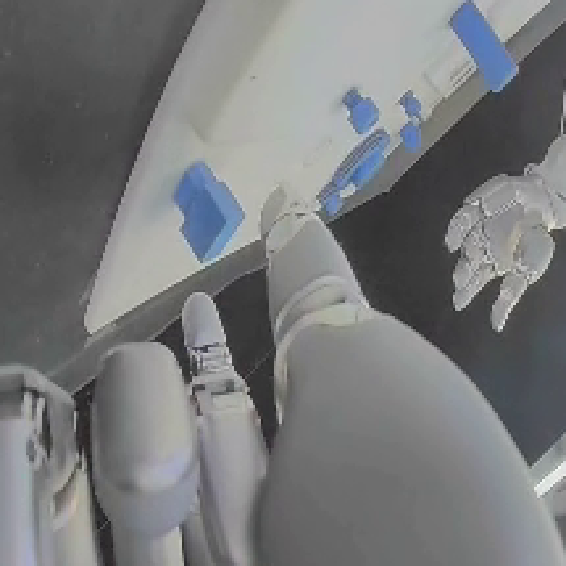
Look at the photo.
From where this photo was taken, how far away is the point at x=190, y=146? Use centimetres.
The point at x=190, y=146 sits about 11.7 cm away.
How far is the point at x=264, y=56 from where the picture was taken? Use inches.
About 3.4 in from the camera.
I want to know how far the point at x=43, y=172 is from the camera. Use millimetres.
Somewhere near 83 mm.
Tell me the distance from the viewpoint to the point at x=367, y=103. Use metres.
The camera is 0.140 m from the point at x=367, y=103.
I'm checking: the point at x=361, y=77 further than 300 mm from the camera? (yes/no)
No
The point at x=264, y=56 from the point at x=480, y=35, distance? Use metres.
0.119 m
